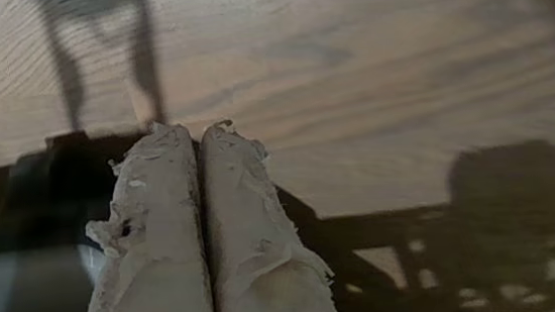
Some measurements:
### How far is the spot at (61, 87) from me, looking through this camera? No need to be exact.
0.72m.

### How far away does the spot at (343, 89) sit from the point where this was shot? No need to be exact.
0.70m.

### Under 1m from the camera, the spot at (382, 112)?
Yes.

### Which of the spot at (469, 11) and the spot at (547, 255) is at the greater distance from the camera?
The spot at (547, 255).

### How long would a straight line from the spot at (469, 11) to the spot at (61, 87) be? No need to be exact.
0.42m.

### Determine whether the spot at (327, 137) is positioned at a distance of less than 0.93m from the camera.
Yes.

